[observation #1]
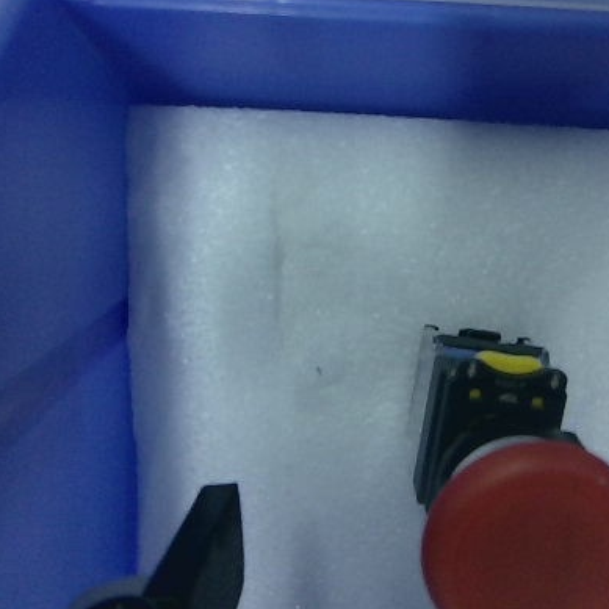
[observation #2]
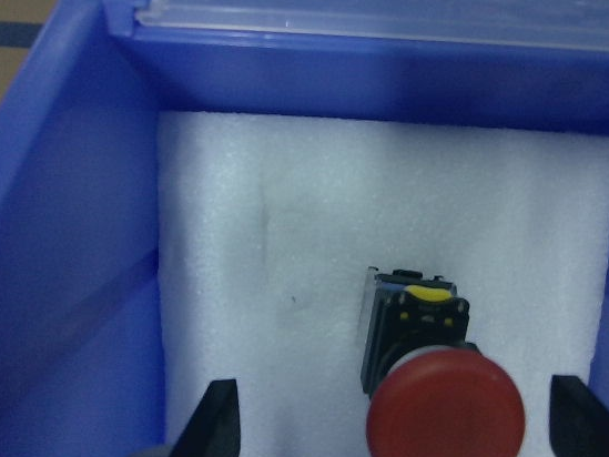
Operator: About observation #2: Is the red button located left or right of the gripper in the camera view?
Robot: right
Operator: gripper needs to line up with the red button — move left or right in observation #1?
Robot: right
